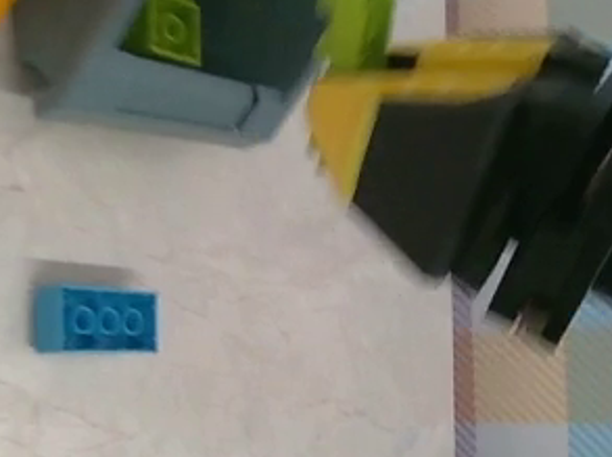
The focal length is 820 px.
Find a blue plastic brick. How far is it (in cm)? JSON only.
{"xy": [78, 320], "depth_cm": 39.3}
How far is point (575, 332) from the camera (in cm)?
75.4
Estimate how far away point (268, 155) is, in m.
0.547
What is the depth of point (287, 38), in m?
0.448
